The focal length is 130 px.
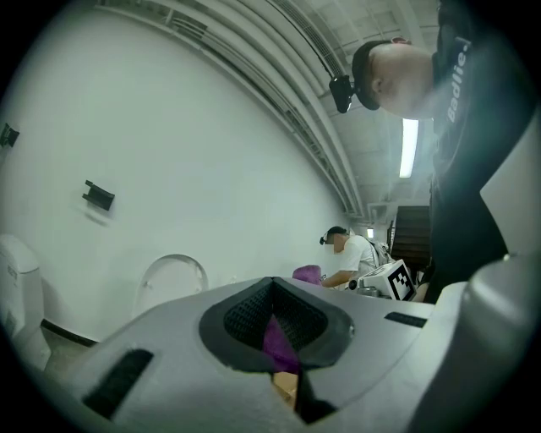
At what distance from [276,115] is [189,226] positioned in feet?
4.510

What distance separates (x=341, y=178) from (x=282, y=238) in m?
1.499

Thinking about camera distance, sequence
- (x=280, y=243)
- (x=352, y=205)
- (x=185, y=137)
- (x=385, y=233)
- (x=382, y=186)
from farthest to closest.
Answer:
(x=385, y=233)
(x=352, y=205)
(x=382, y=186)
(x=280, y=243)
(x=185, y=137)

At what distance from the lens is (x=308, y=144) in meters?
1.557

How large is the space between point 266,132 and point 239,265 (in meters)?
1.306

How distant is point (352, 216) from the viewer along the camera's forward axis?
3238 mm

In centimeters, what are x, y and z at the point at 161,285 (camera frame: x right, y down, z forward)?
(-49.8, 31.1, 43.1)

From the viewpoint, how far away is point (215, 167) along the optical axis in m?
0.840

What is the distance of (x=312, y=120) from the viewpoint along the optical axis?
117.0 centimetres

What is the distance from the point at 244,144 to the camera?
100.3 centimetres

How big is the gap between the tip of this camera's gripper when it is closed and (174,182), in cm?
85.1

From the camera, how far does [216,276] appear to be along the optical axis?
864 mm

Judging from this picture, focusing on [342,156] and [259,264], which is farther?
[342,156]

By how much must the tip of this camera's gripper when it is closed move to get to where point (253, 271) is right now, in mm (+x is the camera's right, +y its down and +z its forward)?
(-171, 449, 998)

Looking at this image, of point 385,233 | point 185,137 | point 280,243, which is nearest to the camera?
point 185,137

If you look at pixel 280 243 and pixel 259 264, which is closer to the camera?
pixel 259 264

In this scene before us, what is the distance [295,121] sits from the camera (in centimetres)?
135.6

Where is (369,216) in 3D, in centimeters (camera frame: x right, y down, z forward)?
(272.3, -0.3, 301.2)

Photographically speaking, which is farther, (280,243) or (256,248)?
(280,243)

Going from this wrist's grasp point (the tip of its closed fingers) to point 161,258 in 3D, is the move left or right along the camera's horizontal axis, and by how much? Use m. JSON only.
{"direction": "left", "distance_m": 0.481}

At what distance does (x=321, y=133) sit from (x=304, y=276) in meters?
1.707

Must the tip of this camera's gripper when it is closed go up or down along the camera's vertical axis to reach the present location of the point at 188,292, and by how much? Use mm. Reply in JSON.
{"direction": "down", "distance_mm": 330}

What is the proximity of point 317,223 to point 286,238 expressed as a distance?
80.3cm

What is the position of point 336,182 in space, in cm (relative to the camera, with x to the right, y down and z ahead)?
(119.9, -63.5, 213.5)

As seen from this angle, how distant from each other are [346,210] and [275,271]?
2.619 metres

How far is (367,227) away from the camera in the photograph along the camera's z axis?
12.412 ft

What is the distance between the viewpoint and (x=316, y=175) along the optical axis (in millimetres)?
1944
